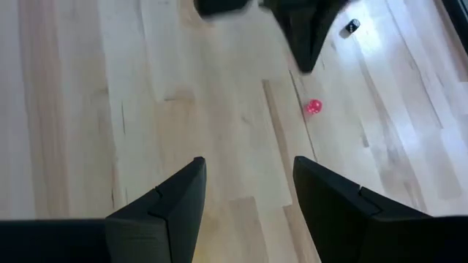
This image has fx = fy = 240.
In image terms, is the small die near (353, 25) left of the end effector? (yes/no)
No.
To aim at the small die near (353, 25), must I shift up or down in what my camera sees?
Up.
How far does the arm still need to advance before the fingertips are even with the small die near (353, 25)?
Around 29.1 cm.
